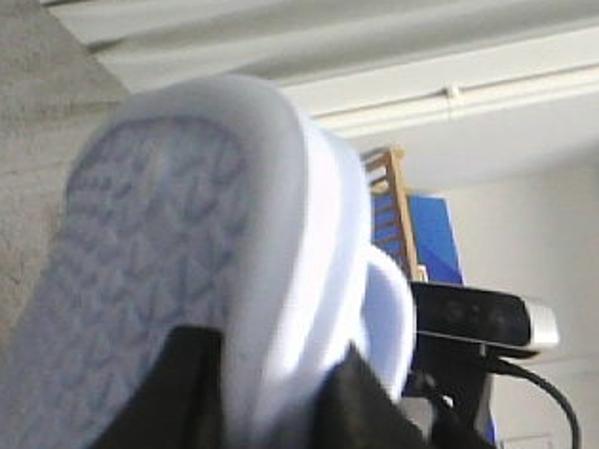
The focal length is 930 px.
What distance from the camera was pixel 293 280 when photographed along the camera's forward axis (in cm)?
10.5

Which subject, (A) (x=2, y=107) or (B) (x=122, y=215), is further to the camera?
(A) (x=2, y=107)

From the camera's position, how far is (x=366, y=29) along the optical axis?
0.97 metres

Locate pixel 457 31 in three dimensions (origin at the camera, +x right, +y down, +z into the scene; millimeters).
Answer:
(172, -211, 1017)

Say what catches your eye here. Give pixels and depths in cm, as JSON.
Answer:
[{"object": "slipper", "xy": [164, 253], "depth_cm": 14.1}, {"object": "stand", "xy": [461, 394], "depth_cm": 41.0}]

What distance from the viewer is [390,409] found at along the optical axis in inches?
3.84

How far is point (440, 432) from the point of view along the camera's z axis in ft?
1.21

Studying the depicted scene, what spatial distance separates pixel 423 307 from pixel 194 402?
335 millimetres

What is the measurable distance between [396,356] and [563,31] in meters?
0.96

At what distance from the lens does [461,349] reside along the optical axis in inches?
16.25

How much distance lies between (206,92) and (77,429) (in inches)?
2.31

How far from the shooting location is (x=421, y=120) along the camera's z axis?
1.26 m

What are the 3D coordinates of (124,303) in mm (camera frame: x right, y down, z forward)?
(-28, 13, 149)

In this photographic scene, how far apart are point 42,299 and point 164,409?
9.2 cm

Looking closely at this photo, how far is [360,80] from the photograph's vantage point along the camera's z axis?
3.678 feet

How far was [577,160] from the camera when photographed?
5.376 feet

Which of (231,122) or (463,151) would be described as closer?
(231,122)

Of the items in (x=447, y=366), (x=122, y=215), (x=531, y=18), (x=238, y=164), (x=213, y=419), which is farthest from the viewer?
(x=531, y=18)
